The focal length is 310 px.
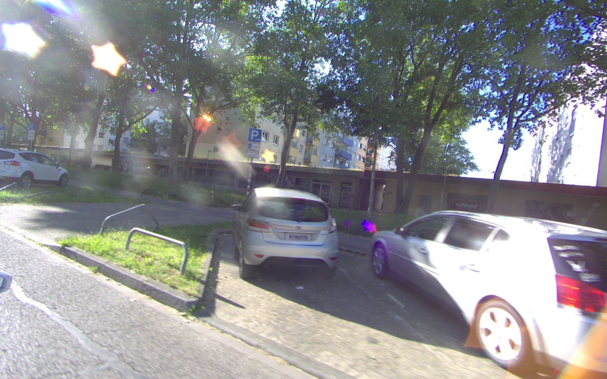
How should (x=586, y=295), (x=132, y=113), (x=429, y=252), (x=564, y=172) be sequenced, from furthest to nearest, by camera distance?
(x=132, y=113) → (x=564, y=172) → (x=429, y=252) → (x=586, y=295)

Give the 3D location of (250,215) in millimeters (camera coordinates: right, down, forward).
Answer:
(-862, 271, 4989)

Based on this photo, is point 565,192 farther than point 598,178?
No

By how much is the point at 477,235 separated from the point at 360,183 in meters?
28.0

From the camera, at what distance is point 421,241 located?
4.68 metres

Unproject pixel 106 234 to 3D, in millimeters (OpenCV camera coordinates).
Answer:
(-4155, 729, 6528)

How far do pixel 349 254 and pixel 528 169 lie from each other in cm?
6798

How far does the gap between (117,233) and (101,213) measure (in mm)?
3641

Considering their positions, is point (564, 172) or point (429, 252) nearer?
point (429, 252)

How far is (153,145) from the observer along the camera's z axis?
67.9 meters

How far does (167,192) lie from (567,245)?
17.0 metres

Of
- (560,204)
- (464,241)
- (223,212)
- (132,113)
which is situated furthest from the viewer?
(132,113)

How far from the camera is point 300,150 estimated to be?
50804 mm

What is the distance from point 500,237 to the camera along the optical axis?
11.8 ft

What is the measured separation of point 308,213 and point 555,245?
3.35 metres

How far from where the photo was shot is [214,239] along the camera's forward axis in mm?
7388

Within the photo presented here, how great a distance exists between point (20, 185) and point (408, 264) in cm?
1596

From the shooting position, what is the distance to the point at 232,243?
7659mm

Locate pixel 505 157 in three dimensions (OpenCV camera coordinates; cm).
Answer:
(1018, -200, 1580)

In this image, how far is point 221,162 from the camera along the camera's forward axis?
37122 millimetres

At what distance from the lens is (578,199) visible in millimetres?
22552

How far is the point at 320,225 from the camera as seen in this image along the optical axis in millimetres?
4898

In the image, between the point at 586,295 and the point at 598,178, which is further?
the point at 598,178
